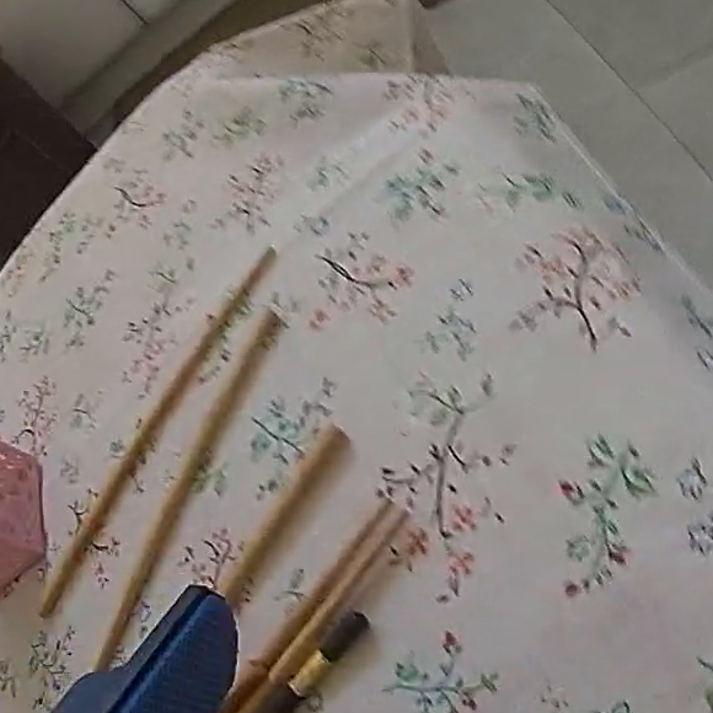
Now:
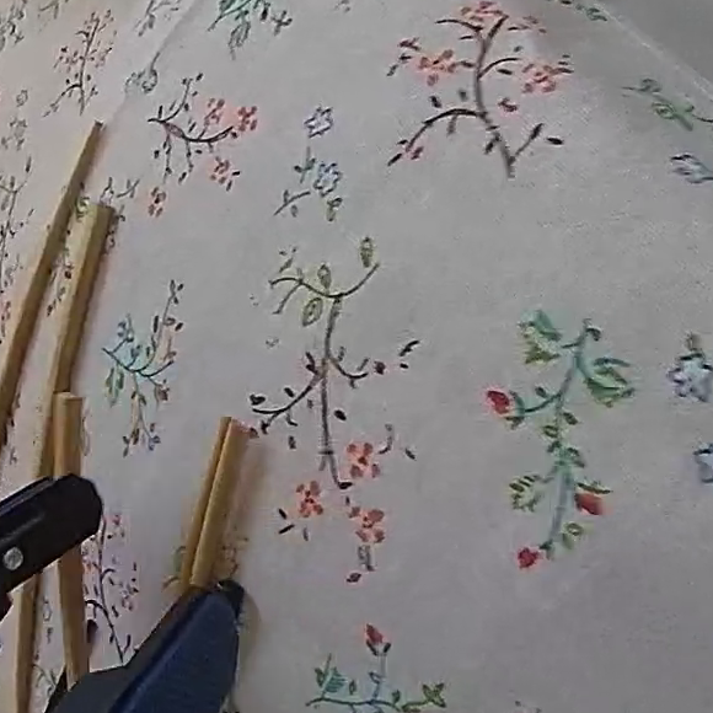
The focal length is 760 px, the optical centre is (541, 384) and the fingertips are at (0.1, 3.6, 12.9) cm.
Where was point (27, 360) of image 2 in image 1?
[171, 415]
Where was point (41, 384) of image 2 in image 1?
[185, 435]
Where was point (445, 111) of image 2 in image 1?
[554, 300]
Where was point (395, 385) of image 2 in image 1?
[495, 472]
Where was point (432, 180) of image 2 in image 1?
[540, 344]
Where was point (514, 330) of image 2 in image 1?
[583, 445]
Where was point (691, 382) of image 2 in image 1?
[690, 487]
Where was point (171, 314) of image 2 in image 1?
[321, 402]
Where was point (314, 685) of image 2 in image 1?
[393, 676]
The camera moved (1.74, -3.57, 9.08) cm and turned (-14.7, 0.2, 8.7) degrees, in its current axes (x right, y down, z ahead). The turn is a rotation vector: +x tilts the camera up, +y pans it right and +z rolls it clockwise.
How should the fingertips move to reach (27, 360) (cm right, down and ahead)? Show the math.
Same point in image 1: (171, 415)
Lens distortion: too large to triangulate
Estimated depth ≈ 25.5 cm
Right of the camera ≈ -20.7 cm
Down from the camera ≈ -1.0 cm
From the fingertips = (right, down, depth) - fingertips = (-20.7, -1.0, 25.5) - (0.1, 3.6, 12.9) = (-20.8, -4.6, 12.6) cm
Between the fingers? no
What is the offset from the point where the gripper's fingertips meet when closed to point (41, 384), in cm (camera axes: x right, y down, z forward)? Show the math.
Same point in image 1: (185, 435)
Lens distortion: too large to triangulate
Estimated depth ≈ 24.8 cm
Right of the camera ≈ -19.4 cm
Down from the camera ≈ 0.0 cm
From the fingertips = (right, down, depth) - fingertips = (-19.4, 0.0, 24.8) - (0.1, 3.6, 12.9) = (-19.5, -3.6, 11.9) cm
Between the fingers? no
